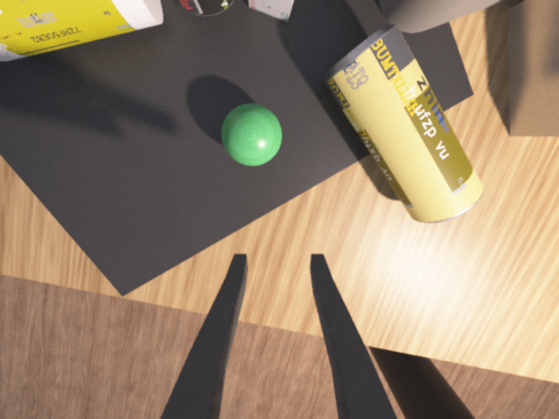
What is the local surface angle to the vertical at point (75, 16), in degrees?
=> 30
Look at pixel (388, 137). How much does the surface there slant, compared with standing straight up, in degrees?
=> 46
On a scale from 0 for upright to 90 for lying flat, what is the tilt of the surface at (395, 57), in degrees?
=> 76
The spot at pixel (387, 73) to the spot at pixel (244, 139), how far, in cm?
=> 9.4
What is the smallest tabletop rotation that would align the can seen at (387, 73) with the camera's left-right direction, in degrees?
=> 53
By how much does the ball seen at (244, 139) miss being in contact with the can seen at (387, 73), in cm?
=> 4.1
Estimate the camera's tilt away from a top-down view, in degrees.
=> 15
